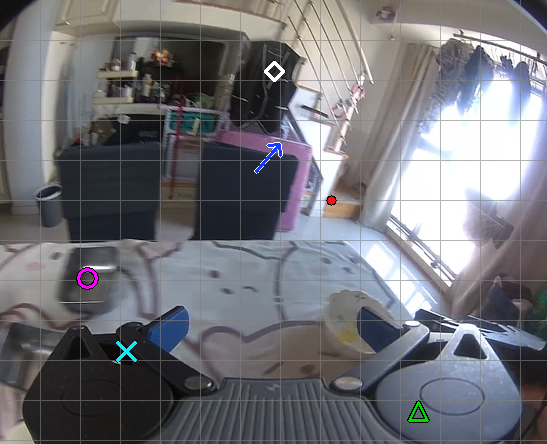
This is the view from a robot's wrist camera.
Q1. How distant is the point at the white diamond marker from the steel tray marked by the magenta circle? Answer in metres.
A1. 1.80 m

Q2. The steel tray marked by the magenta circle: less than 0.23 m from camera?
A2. no

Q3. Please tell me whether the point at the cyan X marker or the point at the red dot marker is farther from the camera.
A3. the point at the red dot marker

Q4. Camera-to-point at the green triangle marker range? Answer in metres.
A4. 0.04 m

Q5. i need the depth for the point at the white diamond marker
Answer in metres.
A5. 1.52 m

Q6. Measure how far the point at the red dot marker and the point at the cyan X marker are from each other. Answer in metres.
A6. 2.63 m

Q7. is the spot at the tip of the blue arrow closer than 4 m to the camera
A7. yes

